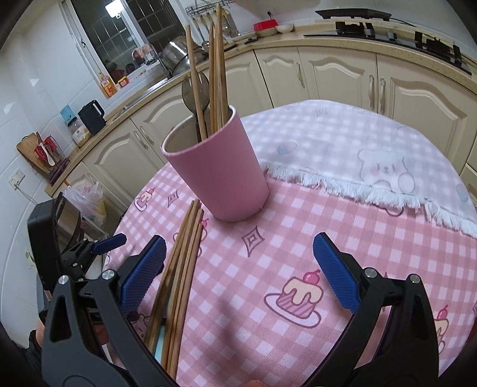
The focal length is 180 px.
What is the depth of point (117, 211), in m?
1.113
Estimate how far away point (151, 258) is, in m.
0.088
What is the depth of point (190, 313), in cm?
15.1
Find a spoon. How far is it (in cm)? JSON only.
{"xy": [187, 93], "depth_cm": 18.1}
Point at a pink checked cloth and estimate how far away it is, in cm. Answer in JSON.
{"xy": [237, 339], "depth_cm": 12.1}
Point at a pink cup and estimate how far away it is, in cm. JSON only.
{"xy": [221, 168], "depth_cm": 15.8}
